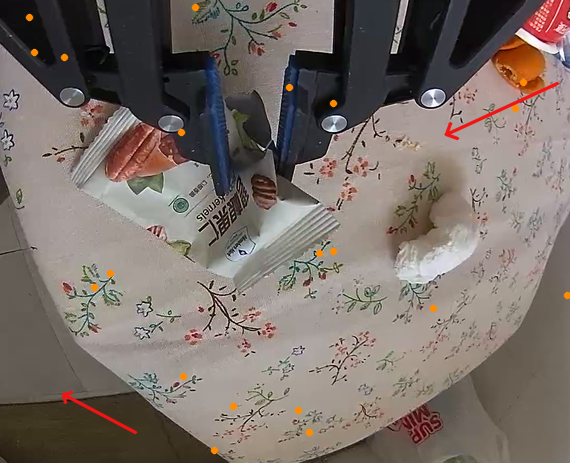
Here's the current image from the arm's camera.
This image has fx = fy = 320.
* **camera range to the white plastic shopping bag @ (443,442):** 54.3 cm
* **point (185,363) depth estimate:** 17.6 cm
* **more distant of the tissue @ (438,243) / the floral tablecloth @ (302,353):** The floral tablecloth
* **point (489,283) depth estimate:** 28.1 cm
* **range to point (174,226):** 13.6 cm
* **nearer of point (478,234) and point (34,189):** Point (34,189)
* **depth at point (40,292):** 36.0 cm
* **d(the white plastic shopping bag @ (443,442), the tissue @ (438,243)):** 64.1 cm
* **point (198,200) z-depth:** 13.3 cm
